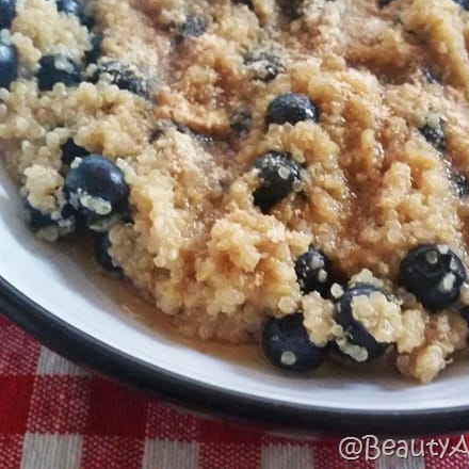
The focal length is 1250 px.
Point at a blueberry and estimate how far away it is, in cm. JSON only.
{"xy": [356, 328], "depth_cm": 24.0}
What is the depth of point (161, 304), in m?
0.249
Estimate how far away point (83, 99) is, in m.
0.267
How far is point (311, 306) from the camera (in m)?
0.243
